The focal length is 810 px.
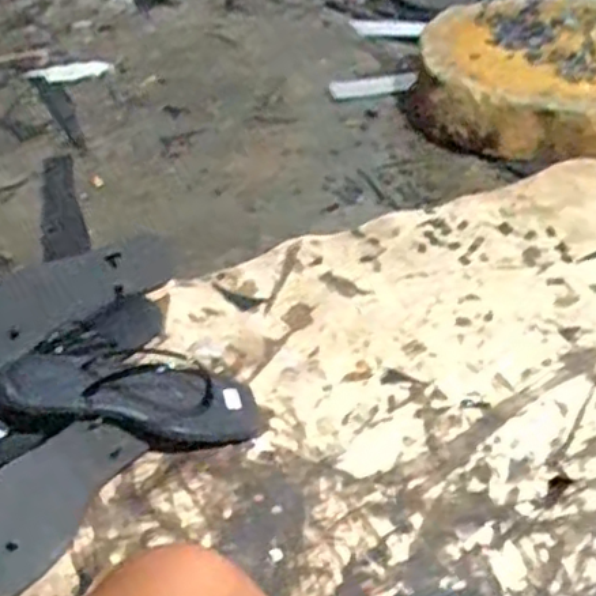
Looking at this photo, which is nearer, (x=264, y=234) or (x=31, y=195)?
(x=264, y=234)

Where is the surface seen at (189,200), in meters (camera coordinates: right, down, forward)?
(-0.139, -0.124, 1.041)

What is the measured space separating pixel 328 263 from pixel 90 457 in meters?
0.35

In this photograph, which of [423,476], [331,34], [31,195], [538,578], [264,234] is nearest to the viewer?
[538,578]

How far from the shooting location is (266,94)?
3.931ft

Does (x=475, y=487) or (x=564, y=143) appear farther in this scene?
(x=564, y=143)

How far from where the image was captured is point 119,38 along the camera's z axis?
1.31 meters

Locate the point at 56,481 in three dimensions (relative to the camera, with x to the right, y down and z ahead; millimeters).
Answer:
(-211, 160, 698)

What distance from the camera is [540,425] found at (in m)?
0.75

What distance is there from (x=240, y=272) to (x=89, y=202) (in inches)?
10.41

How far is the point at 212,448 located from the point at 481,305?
1.079 feet

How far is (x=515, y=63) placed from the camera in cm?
107.1

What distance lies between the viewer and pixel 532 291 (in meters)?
0.88

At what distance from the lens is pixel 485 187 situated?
1.02m

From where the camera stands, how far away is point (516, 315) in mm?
859

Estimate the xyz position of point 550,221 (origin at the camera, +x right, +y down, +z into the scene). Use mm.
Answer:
(294, -89, 944)

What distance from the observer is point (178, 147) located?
113.4cm

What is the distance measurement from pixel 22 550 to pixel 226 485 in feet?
0.60

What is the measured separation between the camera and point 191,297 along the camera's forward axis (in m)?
0.90

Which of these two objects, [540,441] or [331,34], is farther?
[331,34]

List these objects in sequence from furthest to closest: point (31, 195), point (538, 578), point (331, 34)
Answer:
1. point (331, 34)
2. point (31, 195)
3. point (538, 578)

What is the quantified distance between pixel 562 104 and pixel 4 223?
720 millimetres

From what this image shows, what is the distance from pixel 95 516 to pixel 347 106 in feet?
2.22
